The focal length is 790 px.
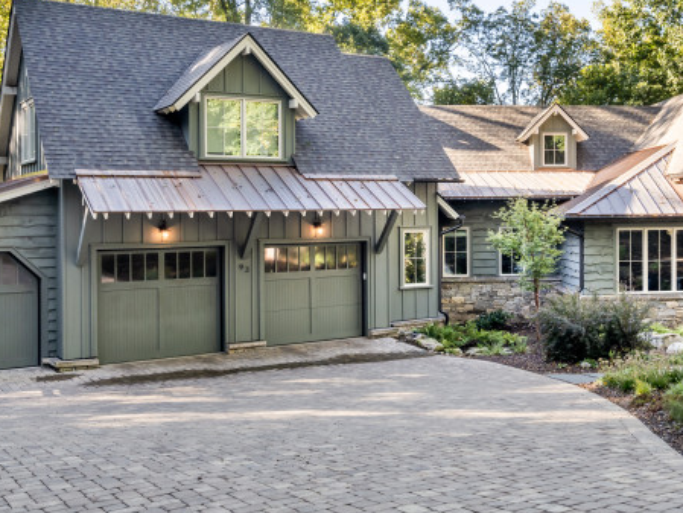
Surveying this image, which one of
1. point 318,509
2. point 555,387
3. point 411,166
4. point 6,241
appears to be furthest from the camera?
point 411,166

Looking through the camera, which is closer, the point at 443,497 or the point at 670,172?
the point at 443,497

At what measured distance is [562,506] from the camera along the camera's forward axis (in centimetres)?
585

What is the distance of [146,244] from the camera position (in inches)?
579

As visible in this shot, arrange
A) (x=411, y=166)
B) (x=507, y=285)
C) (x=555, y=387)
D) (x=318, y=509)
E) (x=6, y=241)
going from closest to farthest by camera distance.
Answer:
(x=318, y=509), (x=555, y=387), (x=6, y=241), (x=411, y=166), (x=507, y=285)

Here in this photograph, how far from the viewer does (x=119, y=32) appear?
56.1 ft

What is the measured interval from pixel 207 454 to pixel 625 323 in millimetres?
8033

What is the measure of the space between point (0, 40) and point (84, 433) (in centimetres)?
2025

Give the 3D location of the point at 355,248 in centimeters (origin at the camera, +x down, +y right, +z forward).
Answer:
(-17, 34, 1676)

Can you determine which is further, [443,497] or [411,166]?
[411,166]

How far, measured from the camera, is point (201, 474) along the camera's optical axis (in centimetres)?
751

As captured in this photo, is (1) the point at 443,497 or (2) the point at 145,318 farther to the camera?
(2) the point at 145,318

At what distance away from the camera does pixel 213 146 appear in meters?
15.3

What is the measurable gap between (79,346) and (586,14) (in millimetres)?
28781

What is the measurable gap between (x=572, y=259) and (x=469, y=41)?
19.3 m

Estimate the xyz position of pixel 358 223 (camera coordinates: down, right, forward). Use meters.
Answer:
(-0.70, 0.40, 16.48)

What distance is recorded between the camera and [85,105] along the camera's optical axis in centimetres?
1530

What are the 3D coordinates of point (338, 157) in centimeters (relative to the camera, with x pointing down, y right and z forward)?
(-203, 0, 1641)

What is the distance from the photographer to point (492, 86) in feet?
117

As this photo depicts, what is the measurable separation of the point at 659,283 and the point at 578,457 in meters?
11.6

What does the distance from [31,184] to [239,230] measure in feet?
11.2

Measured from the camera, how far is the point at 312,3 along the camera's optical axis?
109ft

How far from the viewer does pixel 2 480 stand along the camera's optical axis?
7.66 meters
